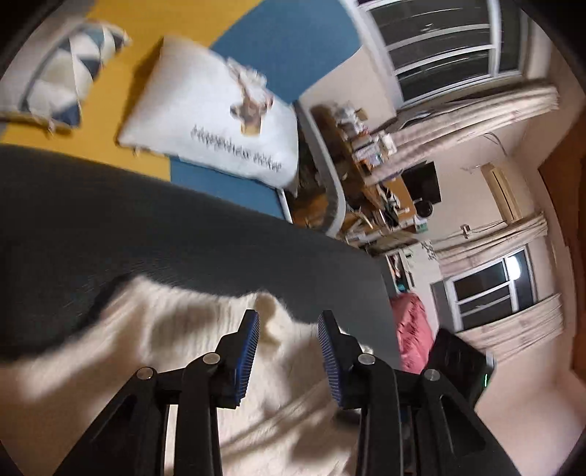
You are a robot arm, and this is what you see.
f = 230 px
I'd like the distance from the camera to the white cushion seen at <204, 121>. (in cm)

36.7 cm.

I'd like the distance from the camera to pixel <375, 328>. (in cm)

44.7 cm.

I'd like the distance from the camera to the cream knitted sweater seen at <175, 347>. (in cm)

11.3 cm.

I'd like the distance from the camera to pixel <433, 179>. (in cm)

197.1 cm.

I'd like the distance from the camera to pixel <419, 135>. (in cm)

116.5 cm.

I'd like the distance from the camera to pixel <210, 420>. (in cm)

4.9 cm.

